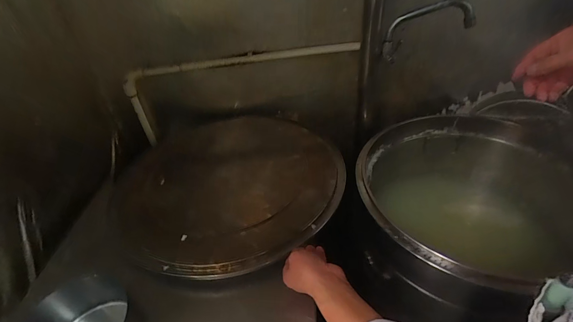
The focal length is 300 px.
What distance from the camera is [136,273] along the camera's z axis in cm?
53.4

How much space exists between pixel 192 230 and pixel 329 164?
12.50 inches

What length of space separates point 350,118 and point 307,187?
0.416 meters

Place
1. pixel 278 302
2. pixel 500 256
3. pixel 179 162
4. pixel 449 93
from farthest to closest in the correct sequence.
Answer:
pixel 449 93
pixel 500 256
pixel 179 162
pixel 278 302

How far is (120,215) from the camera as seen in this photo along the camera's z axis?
650mm

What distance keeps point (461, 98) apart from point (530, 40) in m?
0.219

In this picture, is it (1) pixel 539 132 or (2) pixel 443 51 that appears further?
(2) pixel 443 51

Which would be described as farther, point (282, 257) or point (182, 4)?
point (182, 4)

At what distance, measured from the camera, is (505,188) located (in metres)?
0.802

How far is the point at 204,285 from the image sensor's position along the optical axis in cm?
52.4

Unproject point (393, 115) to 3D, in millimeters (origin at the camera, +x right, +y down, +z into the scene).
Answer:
(356, -151, 1002)

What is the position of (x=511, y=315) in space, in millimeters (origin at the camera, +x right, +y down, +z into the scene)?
(457, 314, 613)

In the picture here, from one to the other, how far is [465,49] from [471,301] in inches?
25.64

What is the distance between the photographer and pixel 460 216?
86.1 centimetres

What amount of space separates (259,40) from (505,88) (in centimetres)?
78.2

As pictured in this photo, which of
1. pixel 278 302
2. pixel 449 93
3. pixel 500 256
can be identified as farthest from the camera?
pixel 449 93

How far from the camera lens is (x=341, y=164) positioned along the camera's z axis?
681mm

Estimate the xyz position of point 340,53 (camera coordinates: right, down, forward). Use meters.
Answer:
(0.150, -0.301, 0.844)

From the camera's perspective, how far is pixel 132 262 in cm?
54.3

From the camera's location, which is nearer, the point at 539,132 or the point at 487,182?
the point at 539,132

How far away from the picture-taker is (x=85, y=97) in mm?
837

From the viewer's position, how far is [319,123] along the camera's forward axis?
964mm

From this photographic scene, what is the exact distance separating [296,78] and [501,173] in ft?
2.055
